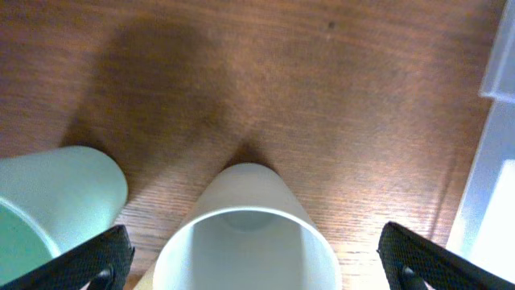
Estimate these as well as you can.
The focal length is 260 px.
<question>does the white cup seen at 247,244 fall within 4.7 cm of gripper tips
(Y/N)</question>
<answer>N</answer>
